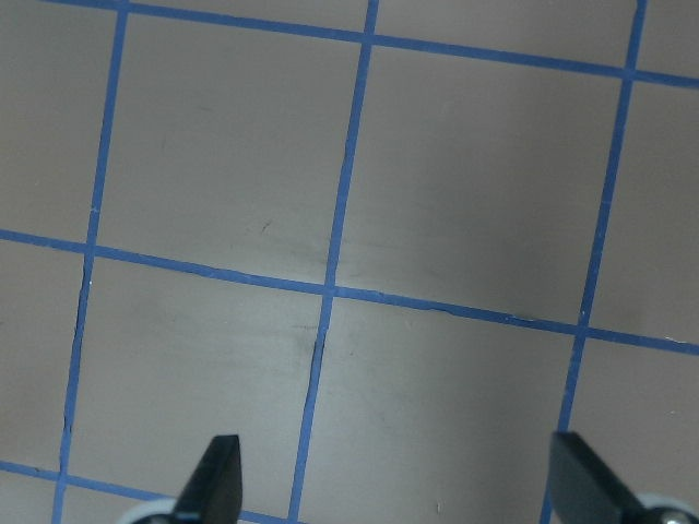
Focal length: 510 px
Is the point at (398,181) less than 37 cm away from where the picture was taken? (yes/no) no
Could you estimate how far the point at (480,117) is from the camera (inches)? roughly 18.5 in
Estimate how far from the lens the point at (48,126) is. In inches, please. roughly 19.6 in
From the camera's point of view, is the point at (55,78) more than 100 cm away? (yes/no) no
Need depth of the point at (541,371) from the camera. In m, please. roughly 0.478 m
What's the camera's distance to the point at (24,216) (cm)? roughly 50.3 cm
